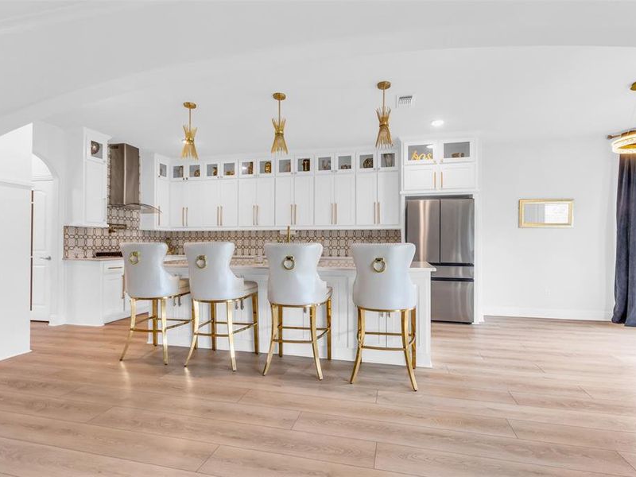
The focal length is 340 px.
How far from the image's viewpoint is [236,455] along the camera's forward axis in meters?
1.72

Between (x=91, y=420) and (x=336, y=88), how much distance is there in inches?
125

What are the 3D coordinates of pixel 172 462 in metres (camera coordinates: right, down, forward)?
(-0.71, 1.09, 1.67)

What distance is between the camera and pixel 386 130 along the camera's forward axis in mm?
2840

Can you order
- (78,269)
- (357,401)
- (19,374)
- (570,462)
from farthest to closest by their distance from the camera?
(78,269)
(19,374)
(357,401)
(570,462)

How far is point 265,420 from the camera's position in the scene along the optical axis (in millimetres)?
2060

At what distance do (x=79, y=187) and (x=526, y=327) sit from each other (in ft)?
19.8

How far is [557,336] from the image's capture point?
391cm

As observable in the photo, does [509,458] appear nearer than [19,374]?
Yes

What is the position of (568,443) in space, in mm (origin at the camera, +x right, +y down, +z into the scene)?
(1330, 1089, 1829)

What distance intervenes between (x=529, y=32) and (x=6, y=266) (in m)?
4.27

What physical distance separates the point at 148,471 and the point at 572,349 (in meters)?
3.83

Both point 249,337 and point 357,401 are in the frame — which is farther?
point 249,337

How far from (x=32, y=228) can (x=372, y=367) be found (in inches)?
188

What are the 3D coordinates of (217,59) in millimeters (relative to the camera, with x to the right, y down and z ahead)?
(-563, -1005, 1924)

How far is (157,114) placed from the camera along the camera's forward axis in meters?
3.92

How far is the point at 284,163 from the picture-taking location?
18.2ft

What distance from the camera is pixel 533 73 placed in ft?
9.75

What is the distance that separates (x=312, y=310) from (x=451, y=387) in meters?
1.18

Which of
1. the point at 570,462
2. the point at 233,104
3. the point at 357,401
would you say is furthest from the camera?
the point at 233,104

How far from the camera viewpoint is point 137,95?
133 inches

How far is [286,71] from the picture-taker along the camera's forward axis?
9.55 feet
